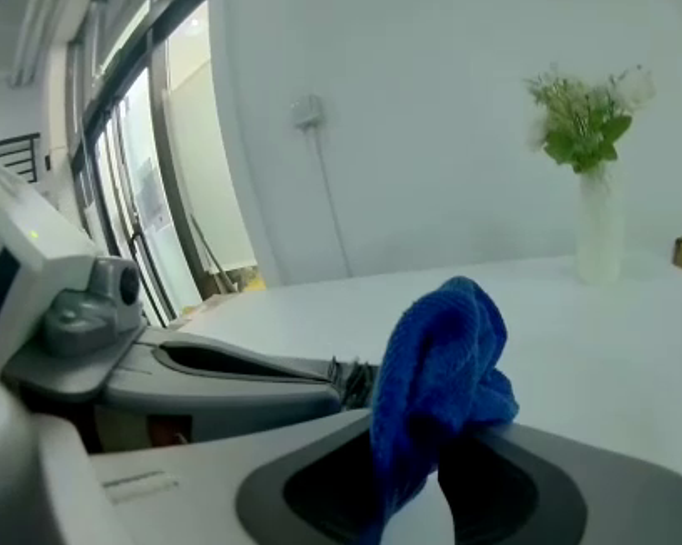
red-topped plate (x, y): No red-topped plate in view
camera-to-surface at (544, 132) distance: 9.0 in
